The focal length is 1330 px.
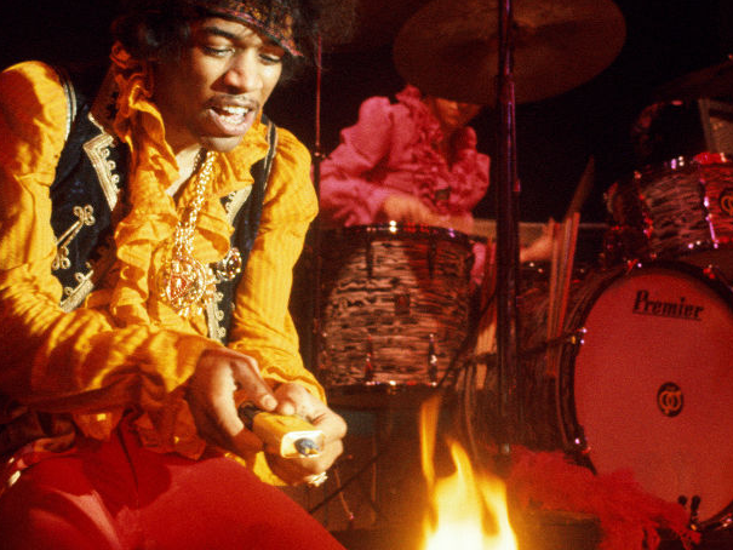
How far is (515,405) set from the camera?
3.81 m

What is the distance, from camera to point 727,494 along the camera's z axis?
474 cm

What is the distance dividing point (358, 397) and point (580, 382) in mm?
959

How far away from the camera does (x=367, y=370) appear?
497 centimetres

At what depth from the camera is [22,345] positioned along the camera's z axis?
2661mm

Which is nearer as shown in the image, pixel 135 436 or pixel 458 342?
pixel 135 436

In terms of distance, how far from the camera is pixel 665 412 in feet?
15.5

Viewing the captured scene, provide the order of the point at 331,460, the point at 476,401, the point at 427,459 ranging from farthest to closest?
1. the point at 476,401
2. the point at 427,459
3. the point at 331,460

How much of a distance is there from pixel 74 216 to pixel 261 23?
598 mm

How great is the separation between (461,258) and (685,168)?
0.94 m

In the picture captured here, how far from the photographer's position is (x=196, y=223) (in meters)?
3.06

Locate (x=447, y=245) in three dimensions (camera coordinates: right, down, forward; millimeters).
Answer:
(314, -115, 5104)

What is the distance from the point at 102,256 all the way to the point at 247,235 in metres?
0.39

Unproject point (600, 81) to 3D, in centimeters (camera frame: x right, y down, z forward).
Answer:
(125, -103, 697)

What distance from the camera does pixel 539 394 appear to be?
466cm

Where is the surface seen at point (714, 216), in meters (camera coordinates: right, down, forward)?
(1.33, -0.22, 4.96)

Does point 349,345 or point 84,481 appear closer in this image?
point 84,481

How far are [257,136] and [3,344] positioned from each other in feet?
2.67

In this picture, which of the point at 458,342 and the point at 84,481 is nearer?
the point at 84,481

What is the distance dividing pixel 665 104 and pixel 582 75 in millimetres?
470

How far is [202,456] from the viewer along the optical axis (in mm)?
3012

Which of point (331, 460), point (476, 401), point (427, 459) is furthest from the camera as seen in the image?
point (476, 401)

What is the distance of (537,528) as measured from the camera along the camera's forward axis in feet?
11.9
